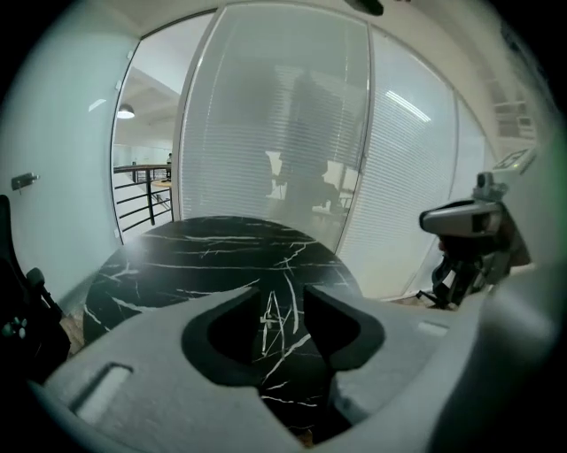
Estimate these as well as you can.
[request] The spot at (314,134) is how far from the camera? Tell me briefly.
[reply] 631 mm, roughly.
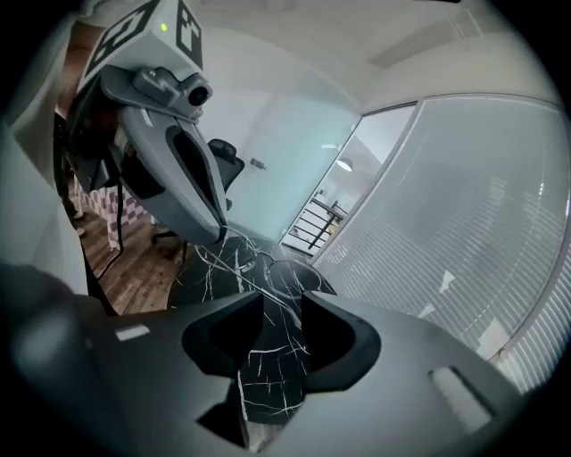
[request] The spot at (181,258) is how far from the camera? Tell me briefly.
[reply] 1063 mm, roughly.
